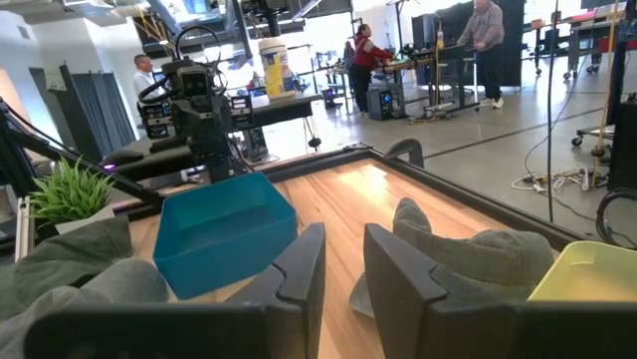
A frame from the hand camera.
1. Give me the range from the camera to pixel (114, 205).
From the lens, pixel (114, 205) is about 0.720 meters away.
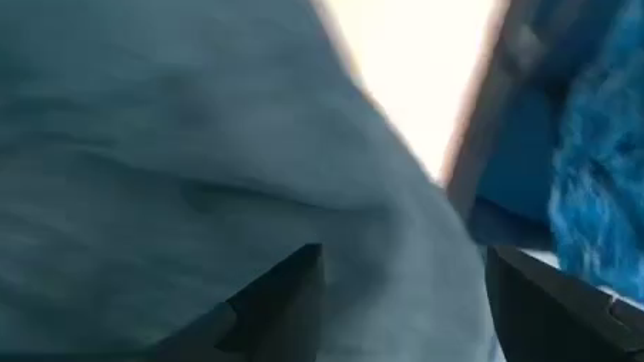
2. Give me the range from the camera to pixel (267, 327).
From the lens, pixel (267, 327) is about 0.068 meters away.
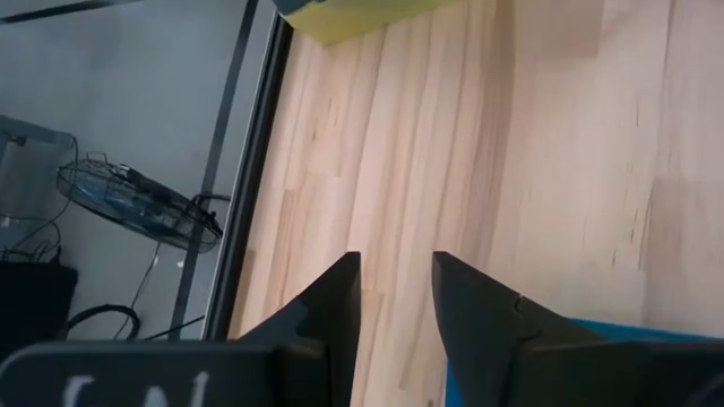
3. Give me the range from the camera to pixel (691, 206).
From the lens, pixel (691, 206) is about 0.271 meters away.
